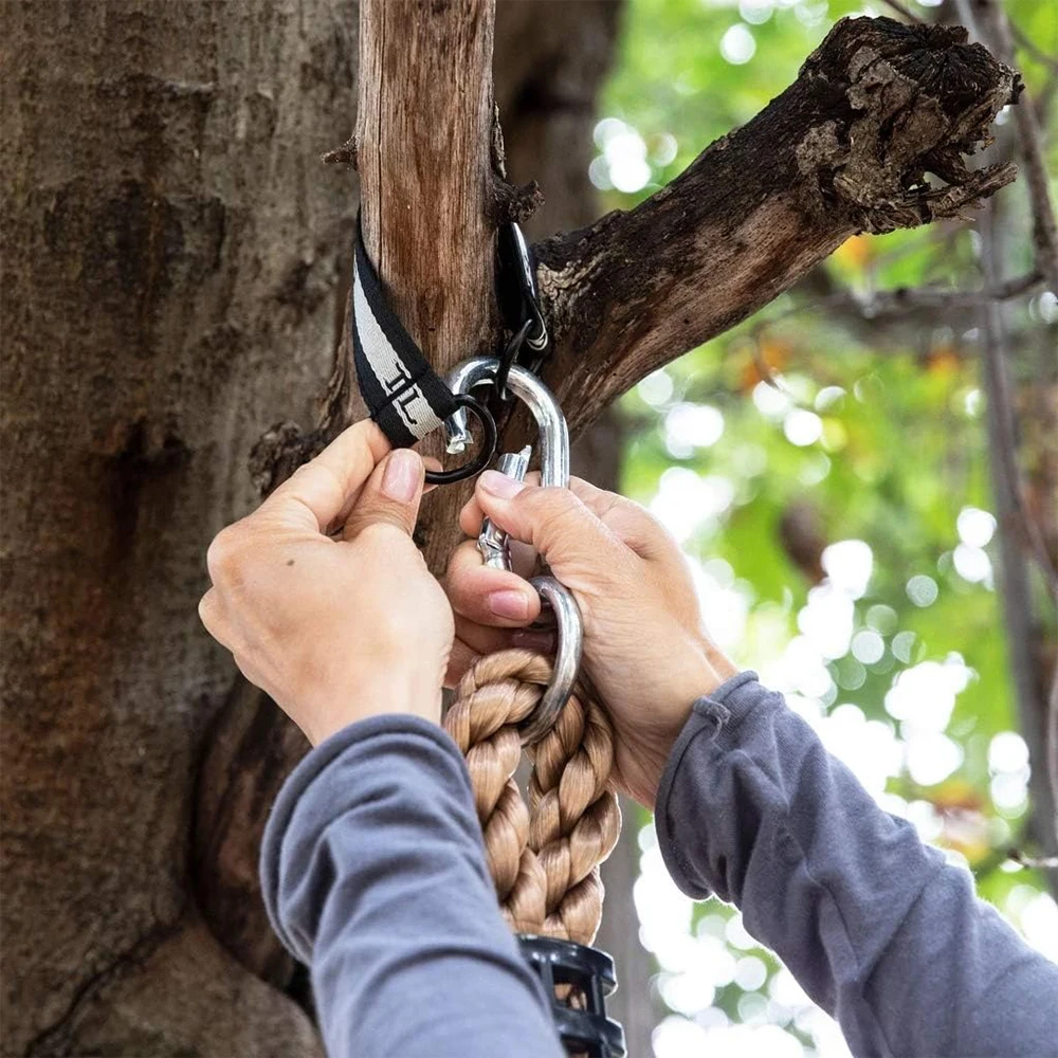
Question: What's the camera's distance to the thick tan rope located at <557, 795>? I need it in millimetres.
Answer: I'd estimate 687 mm.

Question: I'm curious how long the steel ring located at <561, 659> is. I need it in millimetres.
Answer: I'd guess 51 mm.

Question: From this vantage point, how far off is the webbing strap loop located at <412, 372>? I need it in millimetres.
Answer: Roughly 726 mm.

